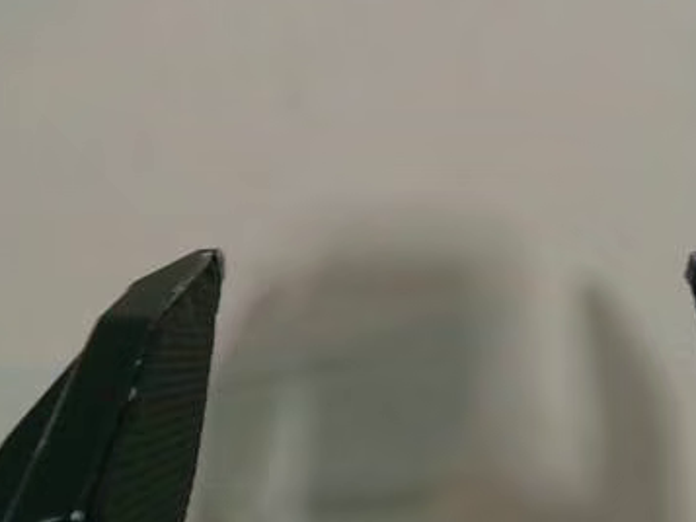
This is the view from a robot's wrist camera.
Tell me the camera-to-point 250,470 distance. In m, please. 0.162
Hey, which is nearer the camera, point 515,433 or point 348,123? point 515,433
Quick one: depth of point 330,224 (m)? 0.175
